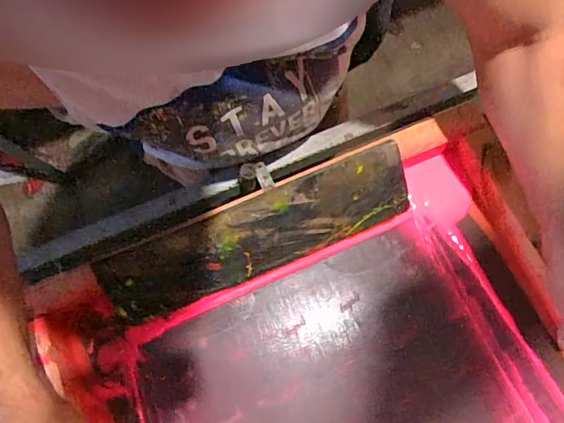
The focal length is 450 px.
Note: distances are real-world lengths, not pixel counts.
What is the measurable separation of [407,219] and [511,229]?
0.125m

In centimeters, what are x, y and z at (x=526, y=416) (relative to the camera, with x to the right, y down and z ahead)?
(28.4, 23.7, 51.7)

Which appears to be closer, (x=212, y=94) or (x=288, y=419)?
(x=212, y=94)

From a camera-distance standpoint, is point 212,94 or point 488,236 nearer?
point 212,94

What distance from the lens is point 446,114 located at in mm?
586

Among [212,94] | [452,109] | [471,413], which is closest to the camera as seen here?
[212,94]

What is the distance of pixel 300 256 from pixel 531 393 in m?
0.315

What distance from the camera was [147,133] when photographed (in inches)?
15.62

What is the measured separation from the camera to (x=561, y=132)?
16.81 inches

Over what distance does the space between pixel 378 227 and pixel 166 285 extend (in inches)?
10.71

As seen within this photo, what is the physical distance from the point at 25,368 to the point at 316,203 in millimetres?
348

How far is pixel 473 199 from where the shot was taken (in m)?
0.586

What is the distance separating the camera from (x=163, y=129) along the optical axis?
40.4 centimetres

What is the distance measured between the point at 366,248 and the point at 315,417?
0.212 metres

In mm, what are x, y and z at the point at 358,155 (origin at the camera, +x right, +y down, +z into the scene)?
(92, -68, 535)

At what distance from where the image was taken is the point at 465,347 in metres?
0.540

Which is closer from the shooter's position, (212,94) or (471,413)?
(212,94)

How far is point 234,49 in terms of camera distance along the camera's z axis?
1.127ft

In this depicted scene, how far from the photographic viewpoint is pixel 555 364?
53.3 cm

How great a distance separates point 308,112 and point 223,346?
301 mm

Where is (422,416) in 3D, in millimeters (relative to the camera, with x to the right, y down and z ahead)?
(163, 237, 516)

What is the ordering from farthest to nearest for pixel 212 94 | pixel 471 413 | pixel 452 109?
pixel 452 109 > pixel 471 413 > pixel 212 94

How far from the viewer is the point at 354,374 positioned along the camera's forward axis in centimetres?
53.8
